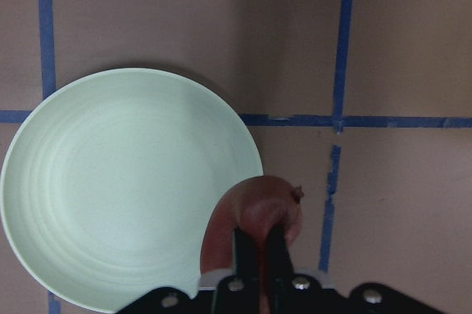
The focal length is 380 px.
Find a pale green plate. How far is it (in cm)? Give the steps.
Pixel: (120, 166)
Opposite edges: (60, 296), (181, 77)
Size in pixels = √((181 - 60)² + (296 - 77)²) = 250 px
Real size ≈ 19.8 cm
Depth = focal length · real size / size in pixels = 380 · 19.8 / 250 = 30.1 cm
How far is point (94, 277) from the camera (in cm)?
31.5
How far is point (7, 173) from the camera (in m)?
0.281
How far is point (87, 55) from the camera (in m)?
0.296
